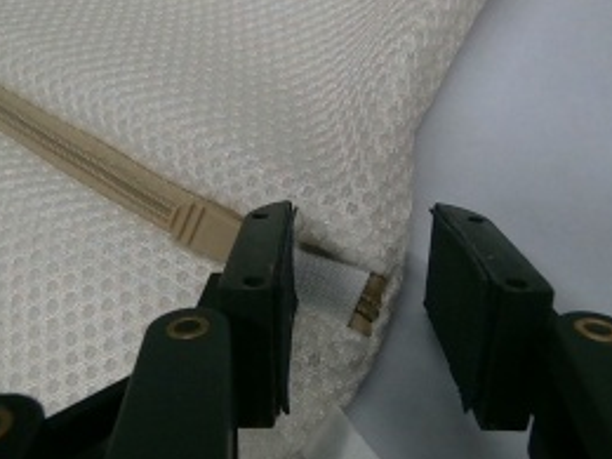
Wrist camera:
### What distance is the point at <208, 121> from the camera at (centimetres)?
Roughly 12.4 cm

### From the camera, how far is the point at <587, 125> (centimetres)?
Roughly 12.1 cm

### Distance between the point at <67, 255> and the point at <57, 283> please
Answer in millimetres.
Roughly 7 mm

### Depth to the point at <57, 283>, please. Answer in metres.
Roughly 0.116 m

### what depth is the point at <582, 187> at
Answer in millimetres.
Roughly 115 mm

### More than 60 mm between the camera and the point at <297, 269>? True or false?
True

